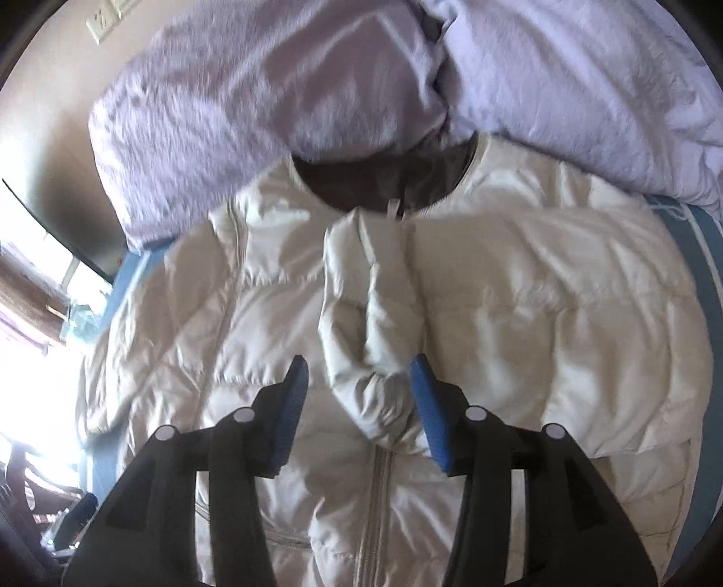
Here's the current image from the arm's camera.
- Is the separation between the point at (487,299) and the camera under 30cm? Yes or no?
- Yes.
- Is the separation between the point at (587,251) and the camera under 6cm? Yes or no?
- No.
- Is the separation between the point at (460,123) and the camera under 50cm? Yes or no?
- Yes.
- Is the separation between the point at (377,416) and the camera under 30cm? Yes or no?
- Yes.
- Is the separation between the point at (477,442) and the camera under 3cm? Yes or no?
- No.
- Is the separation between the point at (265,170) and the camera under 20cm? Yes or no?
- No.
